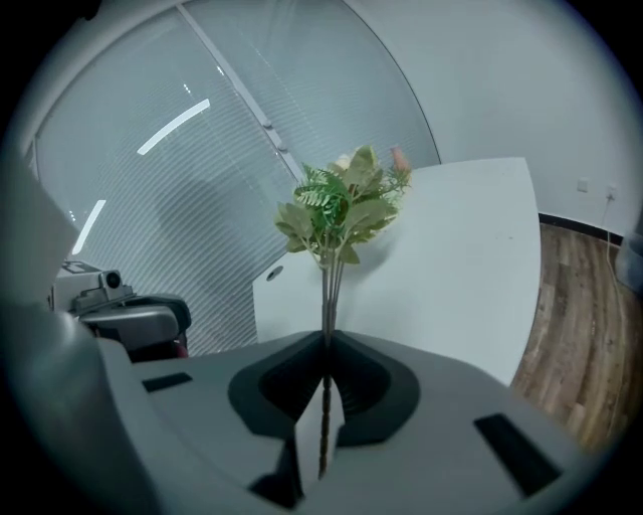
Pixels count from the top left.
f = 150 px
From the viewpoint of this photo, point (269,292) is 38.7 centimeters away.
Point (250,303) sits 59.3 centimeters from the camera.
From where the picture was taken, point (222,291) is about 53.3 centimeters away.
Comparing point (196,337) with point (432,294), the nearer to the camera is point (432,294).
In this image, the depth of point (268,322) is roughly 28.4 centimeters.
